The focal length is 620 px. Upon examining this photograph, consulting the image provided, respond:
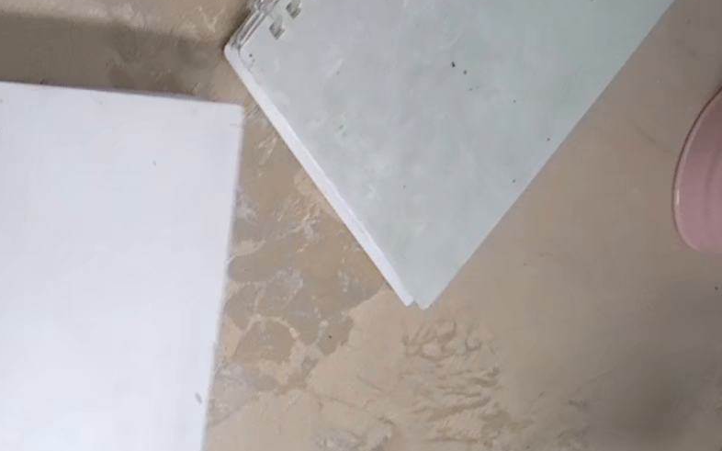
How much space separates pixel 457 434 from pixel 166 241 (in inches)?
7.99

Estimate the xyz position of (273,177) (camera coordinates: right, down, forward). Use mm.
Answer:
(-36, -18, 251)

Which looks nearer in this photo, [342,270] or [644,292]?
[342,270]

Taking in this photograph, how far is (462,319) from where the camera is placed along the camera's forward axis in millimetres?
338

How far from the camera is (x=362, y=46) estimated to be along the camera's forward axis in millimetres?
260

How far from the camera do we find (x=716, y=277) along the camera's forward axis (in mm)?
473

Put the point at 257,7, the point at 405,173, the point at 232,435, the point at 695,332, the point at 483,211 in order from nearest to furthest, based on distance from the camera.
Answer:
the point at 257,7
the point at 232,435
the point at 405,173
the point at 483,211
the point at 695,332

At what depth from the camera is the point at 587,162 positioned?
14.62 inches

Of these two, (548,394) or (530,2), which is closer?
(530,2)

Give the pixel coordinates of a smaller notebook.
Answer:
(472, 38)

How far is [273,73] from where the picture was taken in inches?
9.44

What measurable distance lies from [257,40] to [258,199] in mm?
56

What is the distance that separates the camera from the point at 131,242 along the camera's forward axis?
0.704 ft

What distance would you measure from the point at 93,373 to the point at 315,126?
12.5cm

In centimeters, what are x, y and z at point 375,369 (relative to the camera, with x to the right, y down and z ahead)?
(0.4, 6.4, 30.8)

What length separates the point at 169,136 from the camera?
218 millimetres

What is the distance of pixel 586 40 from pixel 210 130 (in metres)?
0.19

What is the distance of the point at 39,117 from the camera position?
0.612 feet
